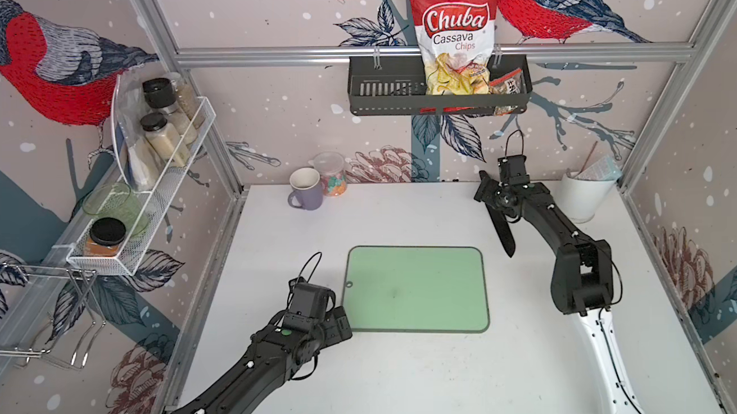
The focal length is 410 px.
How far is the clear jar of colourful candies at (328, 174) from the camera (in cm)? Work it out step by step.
Edge pixels: (328, 151), (328, 196)
True size ≈ 13.0 cm
Apparent size = 196 - 151 = 45 px
Depth = focal length × true size / apparent size = 410 × 13.0 / 45 = 118.4 cm
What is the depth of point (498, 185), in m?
1.07
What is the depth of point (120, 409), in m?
0.79
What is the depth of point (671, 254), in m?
1.06
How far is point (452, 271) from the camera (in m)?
1.02
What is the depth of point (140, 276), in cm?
86.1
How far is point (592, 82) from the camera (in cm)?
105.4
